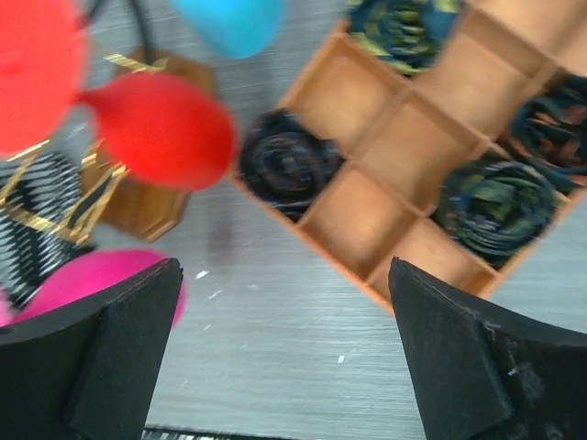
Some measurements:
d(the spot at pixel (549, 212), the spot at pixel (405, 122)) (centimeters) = 15.3
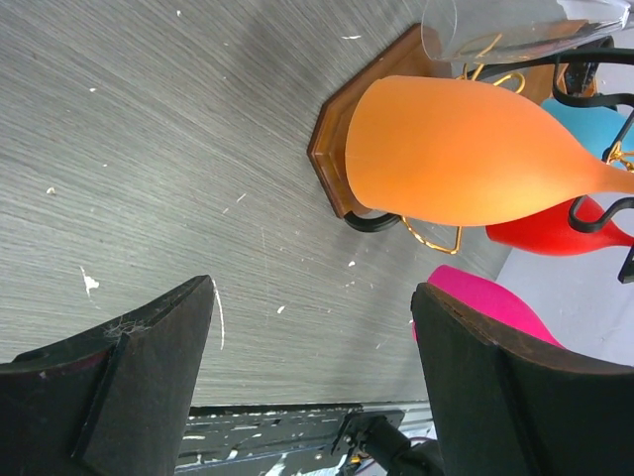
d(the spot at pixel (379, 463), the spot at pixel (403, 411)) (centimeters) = 14.3
